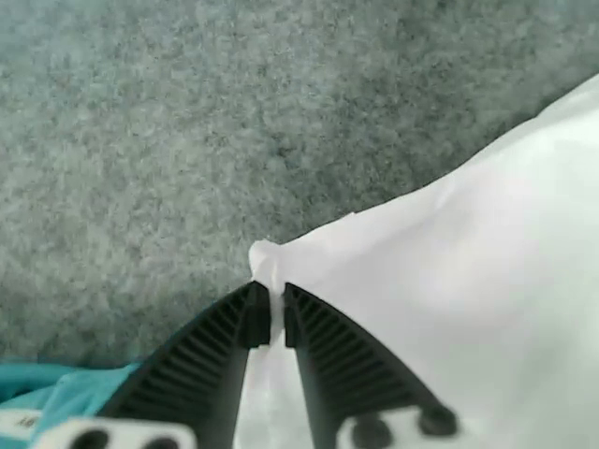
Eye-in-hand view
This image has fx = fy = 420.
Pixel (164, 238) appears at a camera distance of 169 millimetres.
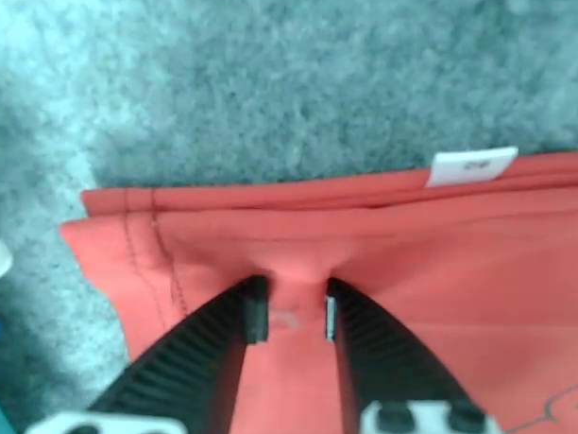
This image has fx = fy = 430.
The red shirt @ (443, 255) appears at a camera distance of 119 millimetres.
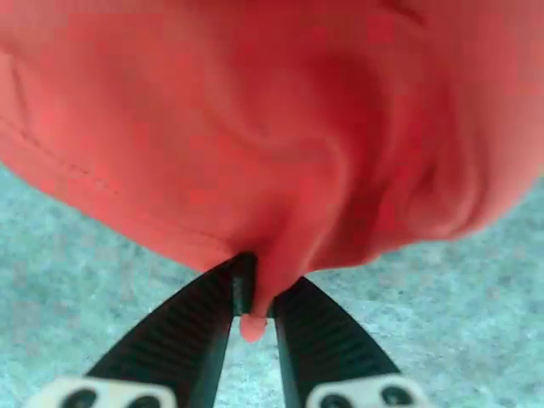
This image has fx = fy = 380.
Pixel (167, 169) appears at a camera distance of 99 millimetres.
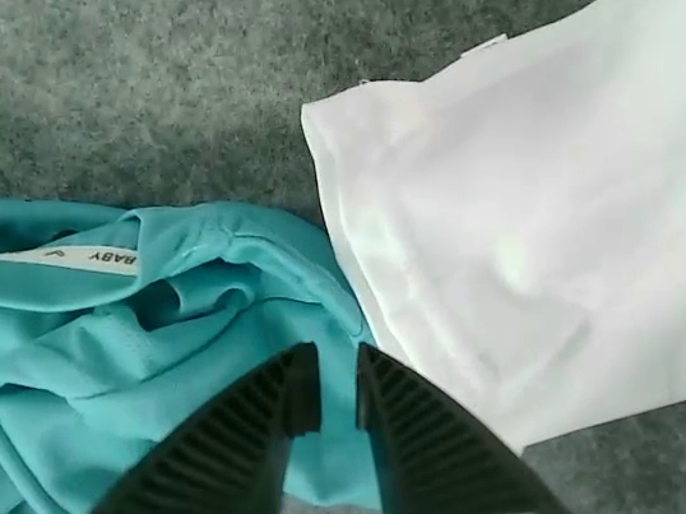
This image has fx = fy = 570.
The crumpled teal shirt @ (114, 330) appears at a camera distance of 144 millimetres.
